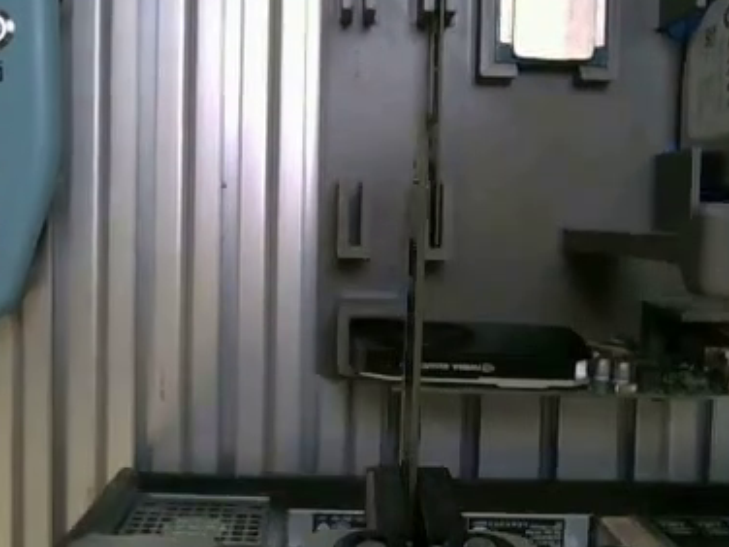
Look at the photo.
The estimated distance from the tray at (507, 193) to the square silver processor at (555, 12) is 85 millimeters.
A string stretched from the spot at pixel (390, 173) to the spot at pixel (318, 443) would measure 135 millimeters.
The square silver processor at (555, 12) sits 349 millimeters from the camera.
The tray at (507, 193) has a depth from the camera of 365 millimeters.
The camera is separated from the spot at pixel (576, 255) by 369 millimeters.
